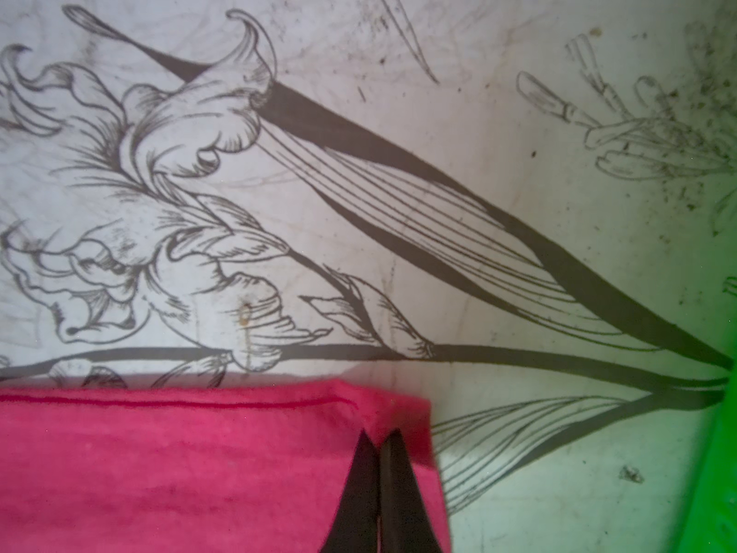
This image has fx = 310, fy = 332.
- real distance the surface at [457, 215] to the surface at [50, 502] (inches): 6
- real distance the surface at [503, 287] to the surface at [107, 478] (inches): 5
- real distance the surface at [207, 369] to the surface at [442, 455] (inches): 3
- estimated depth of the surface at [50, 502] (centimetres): 10
